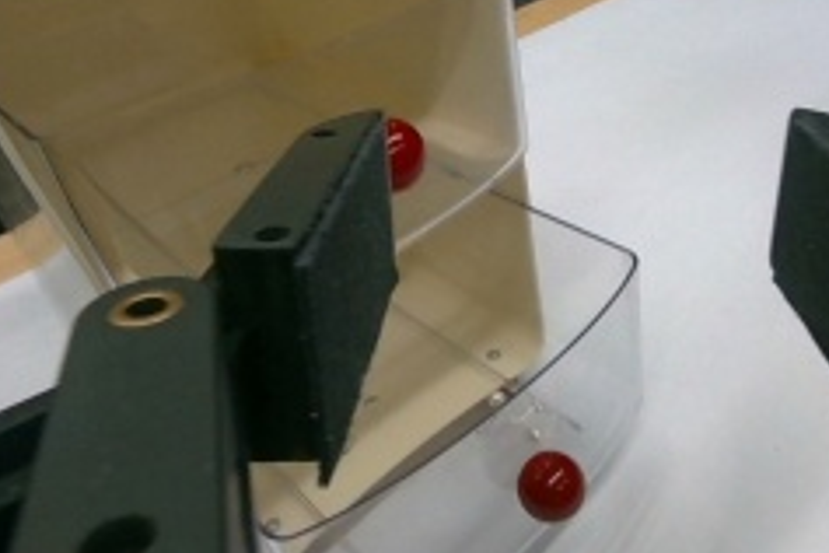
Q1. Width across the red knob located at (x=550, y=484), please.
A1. 16 mm

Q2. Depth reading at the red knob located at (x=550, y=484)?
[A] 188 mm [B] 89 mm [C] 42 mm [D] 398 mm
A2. A

